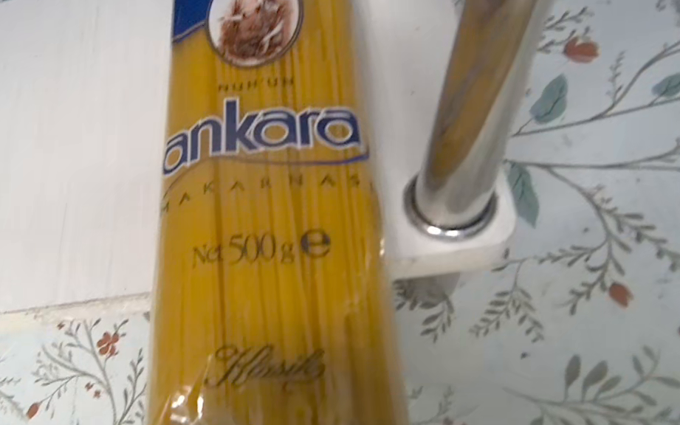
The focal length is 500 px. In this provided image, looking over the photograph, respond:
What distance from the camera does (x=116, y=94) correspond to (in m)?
0.235

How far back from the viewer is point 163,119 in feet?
0.739

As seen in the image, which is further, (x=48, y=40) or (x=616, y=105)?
(x=616, y=105)

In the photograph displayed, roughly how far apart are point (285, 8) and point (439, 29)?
68 mm

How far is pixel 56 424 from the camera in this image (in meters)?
0.217

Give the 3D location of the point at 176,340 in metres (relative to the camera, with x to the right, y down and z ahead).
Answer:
(-0.051, 0.037, 0.144)

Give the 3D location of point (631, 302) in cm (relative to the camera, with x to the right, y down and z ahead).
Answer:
(11.9, 3.8, 24.2)

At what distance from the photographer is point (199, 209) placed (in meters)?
0.166

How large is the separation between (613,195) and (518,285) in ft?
0.198

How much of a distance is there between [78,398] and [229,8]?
0.618 ft

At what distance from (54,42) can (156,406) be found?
213 mm

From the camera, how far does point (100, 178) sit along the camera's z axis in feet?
0.691

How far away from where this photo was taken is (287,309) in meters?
0.148

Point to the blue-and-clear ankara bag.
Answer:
(268, 197)

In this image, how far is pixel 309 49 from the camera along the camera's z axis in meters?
0.201

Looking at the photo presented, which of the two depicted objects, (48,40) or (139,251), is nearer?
(139,251)

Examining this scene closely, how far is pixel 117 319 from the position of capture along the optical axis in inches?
9.65
